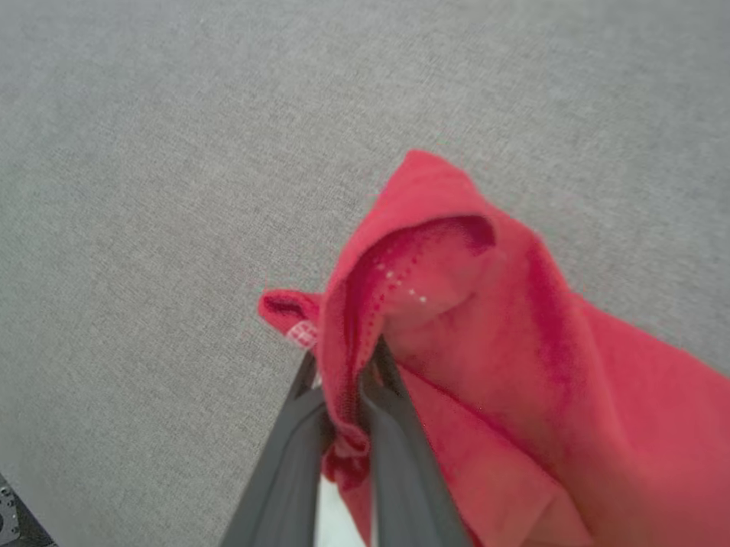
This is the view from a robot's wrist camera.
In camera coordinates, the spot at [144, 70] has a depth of 22.7 cm.
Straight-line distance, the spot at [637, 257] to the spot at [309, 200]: 14.6 cm.
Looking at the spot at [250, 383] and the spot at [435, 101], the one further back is the spot at [435, 101].
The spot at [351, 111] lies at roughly 19.9 cm from the camera.
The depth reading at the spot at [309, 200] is 18.5 cm.
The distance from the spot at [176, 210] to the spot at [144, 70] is 10.9 cm.
